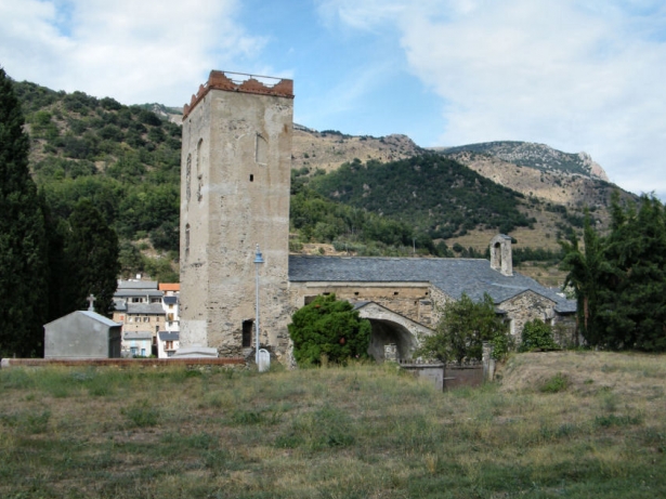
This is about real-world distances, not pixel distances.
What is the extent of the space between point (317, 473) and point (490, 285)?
22520mm

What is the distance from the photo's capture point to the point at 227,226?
25.4 metres

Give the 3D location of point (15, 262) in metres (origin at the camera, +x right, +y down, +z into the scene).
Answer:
(-10.85, 0.45, 21.66)

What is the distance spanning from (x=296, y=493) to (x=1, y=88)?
21.2 meters

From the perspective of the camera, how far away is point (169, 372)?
16.9m

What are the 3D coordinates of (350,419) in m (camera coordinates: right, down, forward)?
(0.31, 2.98, 10.88)

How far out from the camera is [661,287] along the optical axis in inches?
891

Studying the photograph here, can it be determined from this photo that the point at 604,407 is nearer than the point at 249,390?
Yes

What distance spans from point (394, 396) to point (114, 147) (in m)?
71.1

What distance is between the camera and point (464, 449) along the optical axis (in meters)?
8.57

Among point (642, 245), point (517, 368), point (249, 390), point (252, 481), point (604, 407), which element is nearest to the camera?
point (252, 481)

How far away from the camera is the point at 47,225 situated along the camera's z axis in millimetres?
25032

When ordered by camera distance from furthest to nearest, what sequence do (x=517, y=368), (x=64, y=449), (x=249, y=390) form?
(x=517, y=368), (x=249, y=390), (x=64, y=449)

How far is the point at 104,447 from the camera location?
884 cm

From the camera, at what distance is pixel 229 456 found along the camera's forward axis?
835 centimetres

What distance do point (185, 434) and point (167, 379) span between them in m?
6.66

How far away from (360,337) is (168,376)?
25.8 feet

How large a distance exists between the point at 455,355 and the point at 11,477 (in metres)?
17.2

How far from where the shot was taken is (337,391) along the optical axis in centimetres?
1465

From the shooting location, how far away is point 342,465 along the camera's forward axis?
7.72 meters

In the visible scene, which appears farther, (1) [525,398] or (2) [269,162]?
(2) [269,162]

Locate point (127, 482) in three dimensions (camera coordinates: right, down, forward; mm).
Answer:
(-2342, 2654, 7144)

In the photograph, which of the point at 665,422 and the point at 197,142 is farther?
the point at 197,142
